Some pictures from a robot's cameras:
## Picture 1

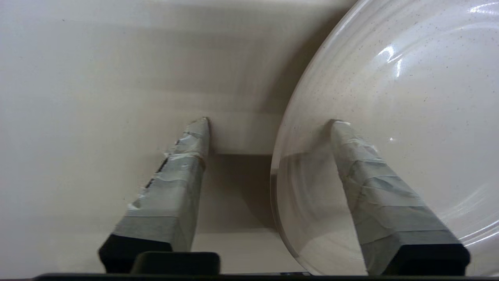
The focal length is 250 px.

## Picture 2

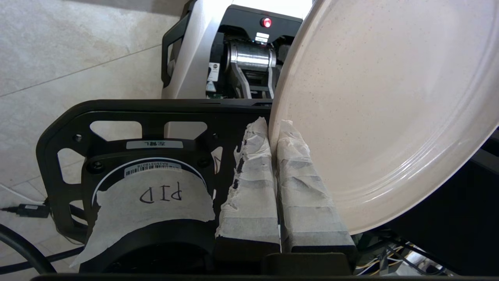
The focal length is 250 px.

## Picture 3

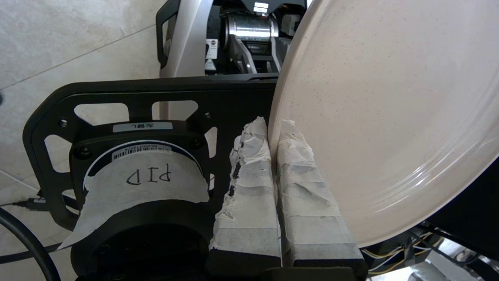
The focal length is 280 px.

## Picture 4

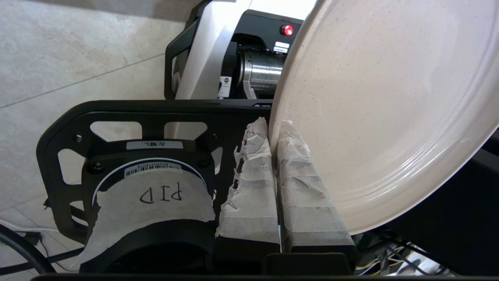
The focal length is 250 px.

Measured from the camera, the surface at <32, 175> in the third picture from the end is 105.0 cm away.
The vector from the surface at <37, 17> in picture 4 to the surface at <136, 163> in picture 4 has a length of 75.1 cm.
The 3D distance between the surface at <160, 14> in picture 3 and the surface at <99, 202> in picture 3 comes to 74.3 cm.
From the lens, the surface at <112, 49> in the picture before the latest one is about 98.2 cm away.
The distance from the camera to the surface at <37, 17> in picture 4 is 66.3 cm.
